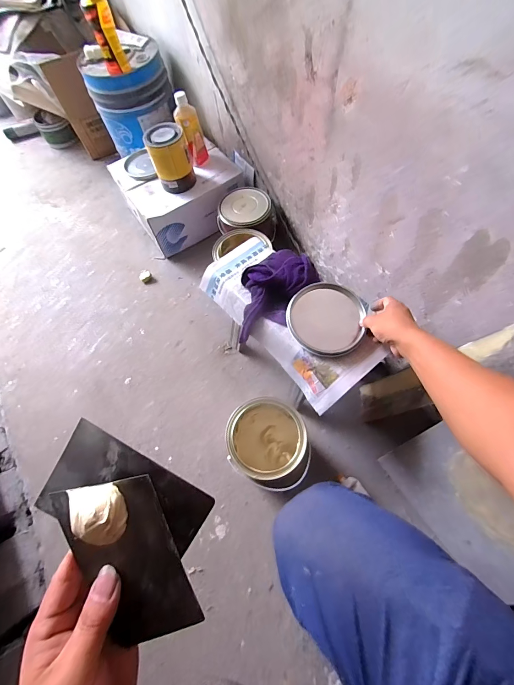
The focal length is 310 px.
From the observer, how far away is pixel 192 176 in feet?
3.119

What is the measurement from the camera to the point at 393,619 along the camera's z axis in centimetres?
32.4

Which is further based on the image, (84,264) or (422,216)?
(84,264)

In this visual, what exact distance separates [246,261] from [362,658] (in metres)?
0.643

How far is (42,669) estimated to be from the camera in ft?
0.674

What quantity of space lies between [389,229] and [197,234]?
0.639 metres

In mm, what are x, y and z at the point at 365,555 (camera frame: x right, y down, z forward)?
(127, 250, 362)

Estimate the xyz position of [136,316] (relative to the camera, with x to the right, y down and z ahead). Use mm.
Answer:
(-373, -82, 954)

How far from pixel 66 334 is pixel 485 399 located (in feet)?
3.377

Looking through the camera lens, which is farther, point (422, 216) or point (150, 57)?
point (150, 57)

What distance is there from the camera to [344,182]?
644mm

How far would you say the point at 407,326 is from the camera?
0.465 metres

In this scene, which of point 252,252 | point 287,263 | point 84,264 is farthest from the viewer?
point 84,264

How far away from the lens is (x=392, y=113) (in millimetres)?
479

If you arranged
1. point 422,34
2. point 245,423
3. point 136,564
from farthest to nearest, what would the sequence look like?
1. point 245,423
2. point 422,34
3. point 136,564

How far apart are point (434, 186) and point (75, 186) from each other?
1352 mm

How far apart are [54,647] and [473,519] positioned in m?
0.658

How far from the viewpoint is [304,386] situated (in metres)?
0.601

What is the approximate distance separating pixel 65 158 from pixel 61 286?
2.373 ft

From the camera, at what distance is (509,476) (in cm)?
30.2

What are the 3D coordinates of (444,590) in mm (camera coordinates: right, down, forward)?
(196, 260, 322)

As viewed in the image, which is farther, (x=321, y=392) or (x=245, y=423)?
(x=245, y=423)

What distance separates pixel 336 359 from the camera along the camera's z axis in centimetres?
57.0
